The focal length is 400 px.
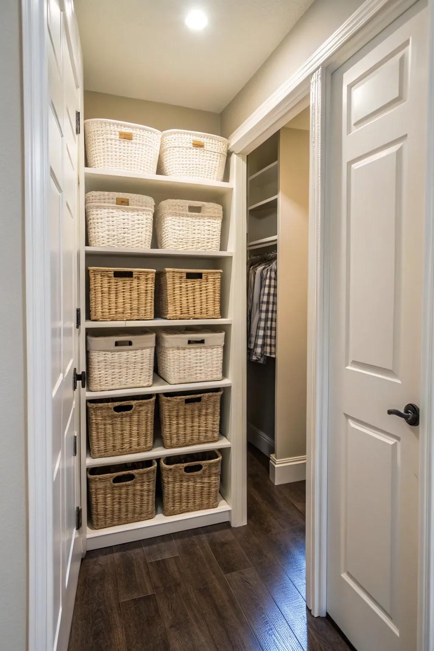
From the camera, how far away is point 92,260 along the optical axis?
239cm

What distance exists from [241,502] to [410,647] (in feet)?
4.08

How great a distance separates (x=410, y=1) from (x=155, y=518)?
2.53 metres

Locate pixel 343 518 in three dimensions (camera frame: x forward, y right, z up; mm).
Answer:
(1560, 501, -763)

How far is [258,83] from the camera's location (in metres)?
2.08

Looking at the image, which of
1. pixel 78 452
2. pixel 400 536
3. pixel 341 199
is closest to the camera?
pixel 400 536

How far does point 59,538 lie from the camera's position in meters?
1.21

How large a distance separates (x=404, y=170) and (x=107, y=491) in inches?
80.5

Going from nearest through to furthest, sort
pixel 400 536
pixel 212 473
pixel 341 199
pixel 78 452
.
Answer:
pixel 400 536 → pixel 341 199 → pixel 78 452 → pixel 212 473

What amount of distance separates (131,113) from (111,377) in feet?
5.26

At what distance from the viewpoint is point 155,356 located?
2.58 m

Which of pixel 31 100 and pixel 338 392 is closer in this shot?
pixel 31 100

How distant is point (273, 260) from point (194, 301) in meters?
1.13

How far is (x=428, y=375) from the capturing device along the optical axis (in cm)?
109

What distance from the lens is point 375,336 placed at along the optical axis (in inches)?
54.2

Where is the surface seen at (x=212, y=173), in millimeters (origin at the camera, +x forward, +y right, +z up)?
(2295, -28, 884)

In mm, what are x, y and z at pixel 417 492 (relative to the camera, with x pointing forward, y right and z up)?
(1210, 614, -512)

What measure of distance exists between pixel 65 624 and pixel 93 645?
255mm

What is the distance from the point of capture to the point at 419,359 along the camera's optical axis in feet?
3.93

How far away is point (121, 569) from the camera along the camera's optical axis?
199cm

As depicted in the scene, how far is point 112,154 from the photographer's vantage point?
2.06m

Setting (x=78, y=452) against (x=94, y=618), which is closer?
(x=94, y=618)
